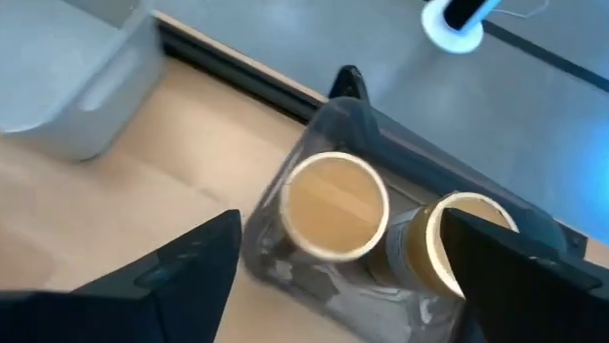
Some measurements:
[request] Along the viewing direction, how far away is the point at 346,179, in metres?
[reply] About 0.185 m.
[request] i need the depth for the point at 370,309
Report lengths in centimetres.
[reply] About 27.0 cm.
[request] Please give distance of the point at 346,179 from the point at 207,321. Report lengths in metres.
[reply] About 0.118 m.
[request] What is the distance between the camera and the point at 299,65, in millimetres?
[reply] About 1330 mm.
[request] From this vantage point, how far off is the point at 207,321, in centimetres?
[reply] About 8.3 cm.
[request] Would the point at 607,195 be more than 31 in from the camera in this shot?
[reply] Yep.
